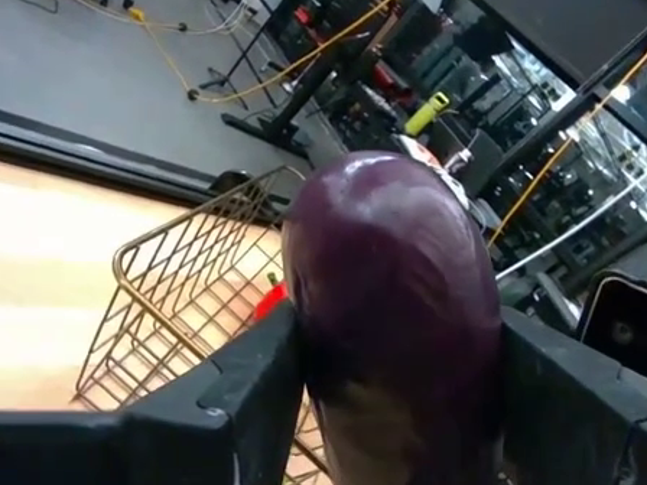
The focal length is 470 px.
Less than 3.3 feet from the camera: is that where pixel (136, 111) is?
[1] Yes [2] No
2
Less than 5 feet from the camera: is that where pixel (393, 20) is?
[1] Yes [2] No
2
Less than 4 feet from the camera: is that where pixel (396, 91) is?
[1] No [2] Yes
1
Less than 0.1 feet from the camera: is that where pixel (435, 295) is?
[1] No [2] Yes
1
